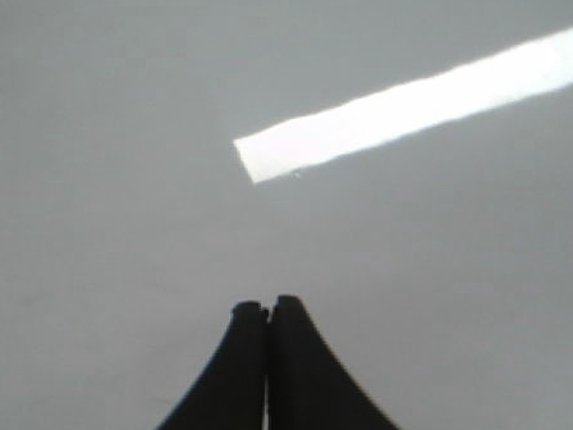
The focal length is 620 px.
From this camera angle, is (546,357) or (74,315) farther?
(74,315)

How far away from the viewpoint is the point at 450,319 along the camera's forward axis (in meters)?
0.245

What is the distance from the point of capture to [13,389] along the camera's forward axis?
271 mm

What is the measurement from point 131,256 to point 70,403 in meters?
0.064

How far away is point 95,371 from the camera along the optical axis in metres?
0.266

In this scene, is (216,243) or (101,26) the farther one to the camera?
(101,26)

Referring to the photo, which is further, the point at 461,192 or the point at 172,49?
the point at 172,49

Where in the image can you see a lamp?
(408, 104)

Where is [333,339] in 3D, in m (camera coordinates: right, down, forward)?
(0.018, 0.049, 0.252)

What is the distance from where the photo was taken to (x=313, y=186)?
0.867ft

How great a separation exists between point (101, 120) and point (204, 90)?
0.168 ft

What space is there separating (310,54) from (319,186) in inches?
2.43

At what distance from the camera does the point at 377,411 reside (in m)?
0.081

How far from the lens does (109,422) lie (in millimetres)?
260

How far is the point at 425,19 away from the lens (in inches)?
10.73

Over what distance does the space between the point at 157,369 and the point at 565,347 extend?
158 millimetres

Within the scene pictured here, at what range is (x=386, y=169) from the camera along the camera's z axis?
261mm

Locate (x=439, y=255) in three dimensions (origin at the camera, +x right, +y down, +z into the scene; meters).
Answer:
(0.060, 0.016, 0.250)
